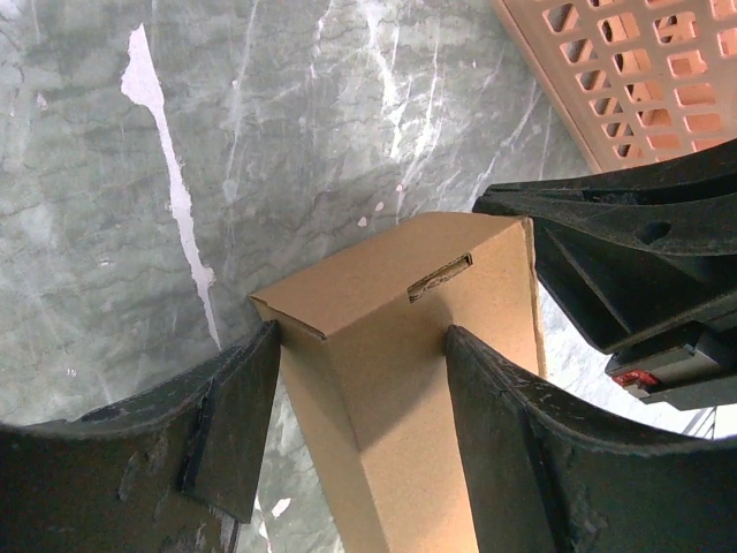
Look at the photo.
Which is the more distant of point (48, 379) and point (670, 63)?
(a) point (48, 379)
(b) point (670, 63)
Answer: b
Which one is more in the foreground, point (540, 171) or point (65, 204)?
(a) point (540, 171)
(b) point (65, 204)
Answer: b
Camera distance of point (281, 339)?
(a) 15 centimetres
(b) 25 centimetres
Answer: a
